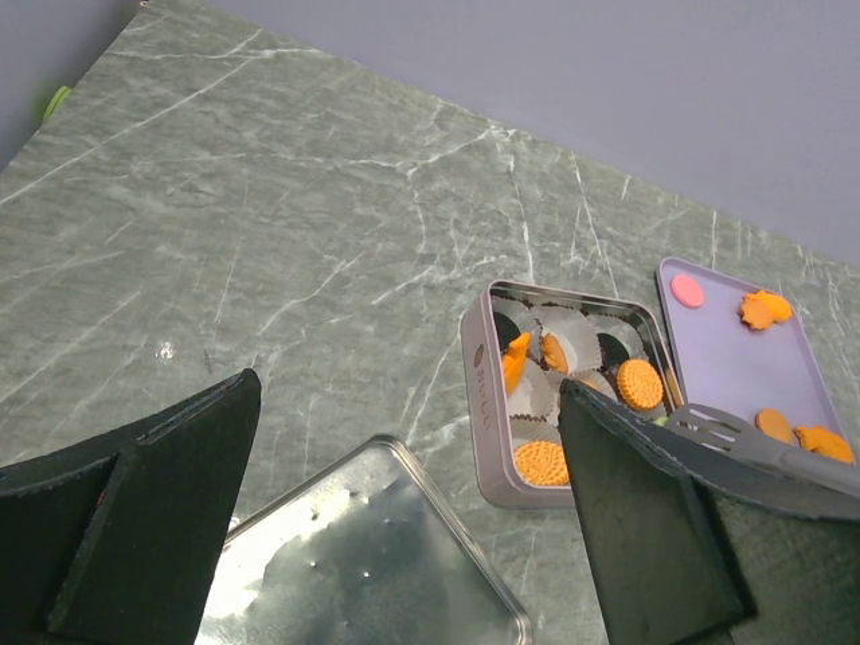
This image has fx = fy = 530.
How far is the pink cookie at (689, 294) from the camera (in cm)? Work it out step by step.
Actual span ≈ 4.4 cm
Edge pixels: (674, 278), (700, 305)
Span in pixels = √((700 - 674)² + (305 - 278)²) = 37 px
Depth = focal length × actual span / span in pixels = 530 × 4.4 / 37 = 63.0 cm
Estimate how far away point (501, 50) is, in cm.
61.3
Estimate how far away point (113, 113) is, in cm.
47.5
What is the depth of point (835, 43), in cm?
56.8
